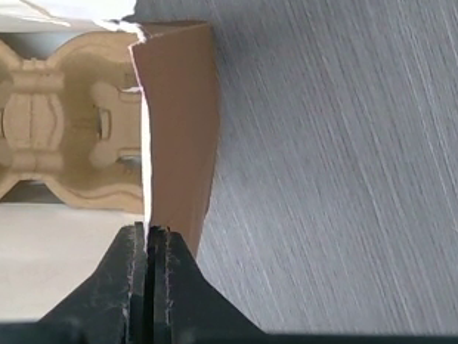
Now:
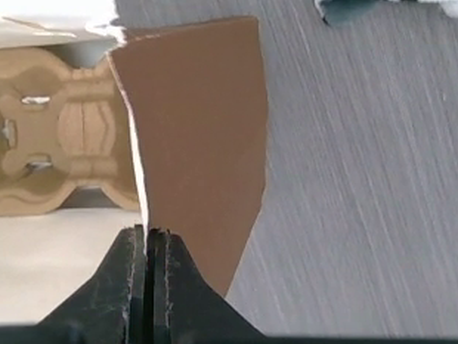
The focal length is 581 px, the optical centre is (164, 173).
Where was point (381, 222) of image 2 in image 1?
[391, 187]
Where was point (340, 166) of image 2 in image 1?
[339, 120]
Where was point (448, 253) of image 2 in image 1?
out of view
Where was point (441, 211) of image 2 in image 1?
out of view
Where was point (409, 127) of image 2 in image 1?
[426, 73]
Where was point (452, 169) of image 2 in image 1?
out of view
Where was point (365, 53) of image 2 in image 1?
out of view
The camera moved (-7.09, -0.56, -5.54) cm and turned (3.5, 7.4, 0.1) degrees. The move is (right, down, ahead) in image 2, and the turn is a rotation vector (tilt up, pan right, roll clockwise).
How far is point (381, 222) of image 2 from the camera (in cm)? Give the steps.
Match in image 1: (391, 187)
Lens distortion: small
Without the rotation = (391, 187) rotated by (-3.5, -7.4, -0.1) degrees = (309, 221)
Parallax in x = 309 - 381 = -72 px
Pixels from centre = 309 - 164 = 145 px
Depth = (focal length × move right - pixels from centre × move ahead) / parallax = (581 × (-7.09) - 145 × (-5.54)) / (-72) = (-4119.29 - (-803.3)) / (-72) = -3315.99 / (-72) = 46.1 cm
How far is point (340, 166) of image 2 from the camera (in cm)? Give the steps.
Match in image 1: (339, 120)
Lens distortion: small
Without the rotation = (339, 120) rotated by (-3.5, -7.4, -0.1) degrees = (259, 156)
Parallax in x = 259 - 340 = -81 px
Pixels from centre = 259 - 164 = 95 px
Depth = (focal length × move right - pixels from centre × move ahead) / parallax = (581 × (-7.09) - 95 × (-5.54)) / (-81) = (-4119.29 - (-526.3)) / (-81) = -3592.99 / (-81) = 44.4 cm
